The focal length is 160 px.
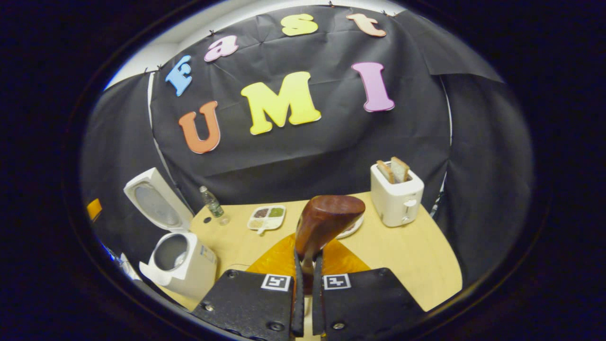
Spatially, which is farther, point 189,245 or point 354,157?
point 354,157

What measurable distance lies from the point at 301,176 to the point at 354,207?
2.387 feet

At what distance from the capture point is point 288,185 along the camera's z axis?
0.83 meters

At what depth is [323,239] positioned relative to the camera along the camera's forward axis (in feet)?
0.28

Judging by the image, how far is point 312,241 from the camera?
8.8 cm

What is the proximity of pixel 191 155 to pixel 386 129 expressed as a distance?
115.9cm

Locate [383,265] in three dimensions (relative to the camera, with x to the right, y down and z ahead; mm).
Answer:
(214, 281, 296)

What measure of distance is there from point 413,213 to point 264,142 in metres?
0.75

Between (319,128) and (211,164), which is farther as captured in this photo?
(211,164)

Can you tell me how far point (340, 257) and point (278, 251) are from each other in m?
0.05

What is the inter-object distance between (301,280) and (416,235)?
1.547 feet

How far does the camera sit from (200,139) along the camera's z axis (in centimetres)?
73.5

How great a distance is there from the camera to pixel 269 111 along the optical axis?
69.1cm

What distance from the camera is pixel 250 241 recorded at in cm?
51.3

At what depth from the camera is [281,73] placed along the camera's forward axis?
1.970 feet

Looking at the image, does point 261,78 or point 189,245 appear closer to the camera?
point 189,245

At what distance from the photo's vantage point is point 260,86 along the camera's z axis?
0.64m

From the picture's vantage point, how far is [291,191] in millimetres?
844

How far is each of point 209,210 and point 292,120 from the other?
2.067 feet

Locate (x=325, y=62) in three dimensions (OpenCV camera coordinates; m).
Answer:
(0.102, -0.625, 0.552)

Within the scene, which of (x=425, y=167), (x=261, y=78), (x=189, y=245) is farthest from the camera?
(x=425, y=167)

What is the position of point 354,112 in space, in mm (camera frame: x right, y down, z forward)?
(238, -328, 644)

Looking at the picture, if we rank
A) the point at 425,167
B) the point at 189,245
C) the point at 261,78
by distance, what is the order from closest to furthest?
the point at 189,245 → the point at 261,78 → the point at 425,167
